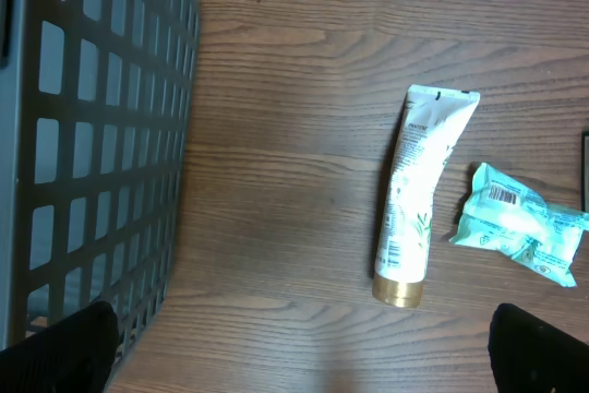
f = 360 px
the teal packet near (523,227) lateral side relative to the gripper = right
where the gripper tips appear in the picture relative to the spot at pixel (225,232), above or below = below
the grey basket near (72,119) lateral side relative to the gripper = left
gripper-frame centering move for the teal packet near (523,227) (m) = right 0.206 / down 0.094
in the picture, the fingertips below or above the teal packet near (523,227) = below
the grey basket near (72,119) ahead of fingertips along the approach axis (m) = 0.082
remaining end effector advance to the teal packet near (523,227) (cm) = 20.6
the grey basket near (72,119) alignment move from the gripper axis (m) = left 0.098 / up 0.035
